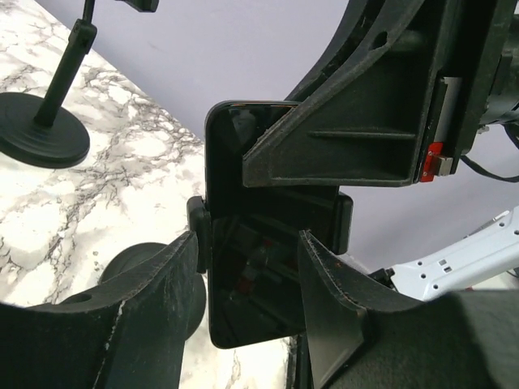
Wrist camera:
Q: Would turning the camera to the right make the phone stand @ (42,135) drift toward the edge of the frame?
A: yes
Q: Suppose the image is mirrored so that its top and bottom trade places. Is the phone stand @ (42,135) then on the right or left side?
A: left
